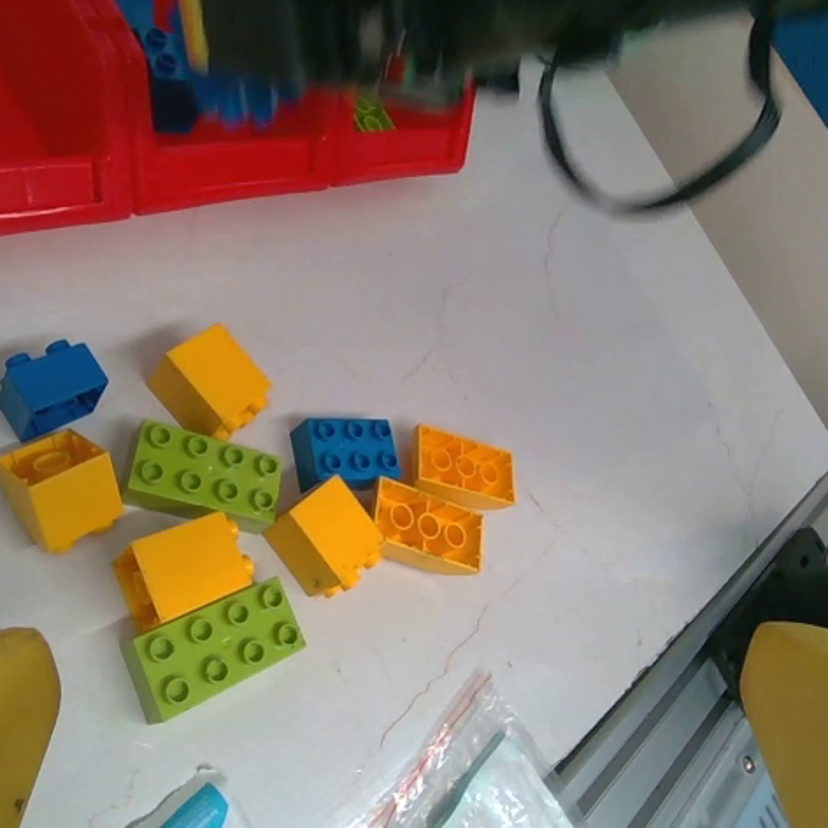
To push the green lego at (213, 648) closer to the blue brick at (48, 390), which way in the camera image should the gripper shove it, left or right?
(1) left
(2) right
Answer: (1)
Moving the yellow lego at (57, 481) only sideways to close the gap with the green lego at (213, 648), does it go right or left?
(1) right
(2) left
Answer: (1)
